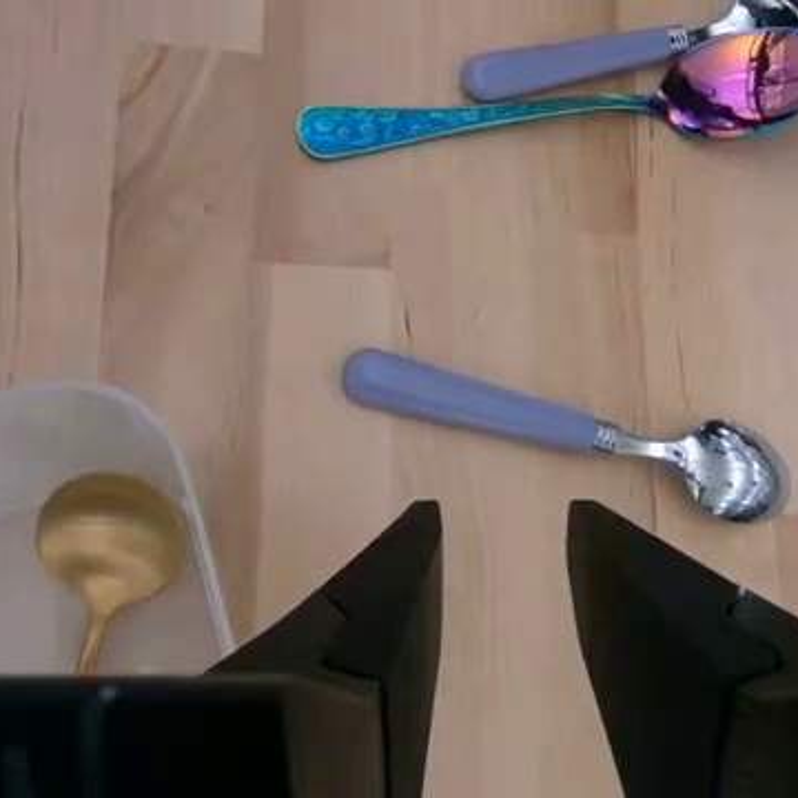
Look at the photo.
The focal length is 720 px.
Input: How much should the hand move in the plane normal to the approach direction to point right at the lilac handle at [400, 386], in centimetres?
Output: Left: 2.6 cm; down: 2.1 cm.
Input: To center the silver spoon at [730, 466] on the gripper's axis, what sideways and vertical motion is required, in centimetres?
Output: Right: 8.9 cm; down: 5.3 cm.
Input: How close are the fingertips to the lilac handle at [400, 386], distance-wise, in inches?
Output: ~5.0 in.
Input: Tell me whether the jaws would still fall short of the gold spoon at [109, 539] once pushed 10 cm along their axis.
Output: No.
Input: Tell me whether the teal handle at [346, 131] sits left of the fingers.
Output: Yes.
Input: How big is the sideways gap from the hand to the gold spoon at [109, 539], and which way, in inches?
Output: Left: 4.0 in.
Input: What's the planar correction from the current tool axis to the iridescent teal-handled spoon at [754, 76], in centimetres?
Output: Right: 10.3 cm; up: 7.6 cm.
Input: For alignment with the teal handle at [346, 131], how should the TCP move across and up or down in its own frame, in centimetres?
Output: Left: 4.5 cm; up: 5.6 cm.
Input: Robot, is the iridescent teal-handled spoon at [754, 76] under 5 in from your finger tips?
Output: No.
